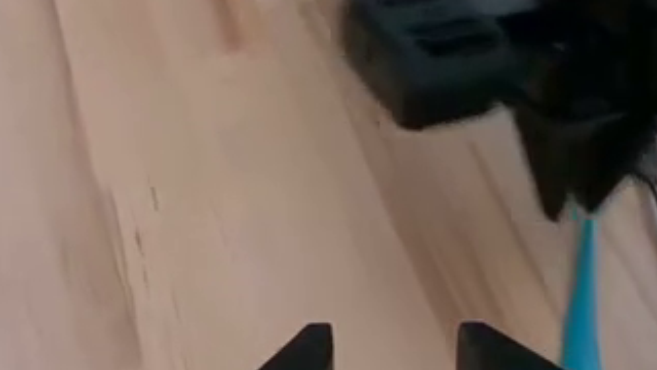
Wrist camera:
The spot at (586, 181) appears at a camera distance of 25.1 centimetres.
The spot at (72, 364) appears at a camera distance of 23.3 centimetres.
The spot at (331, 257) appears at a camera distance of 26.8 centimetres.
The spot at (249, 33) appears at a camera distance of 32.9 centimetres.
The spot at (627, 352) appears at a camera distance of 25.9 centimetres.
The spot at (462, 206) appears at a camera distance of 28.8 centimetres.
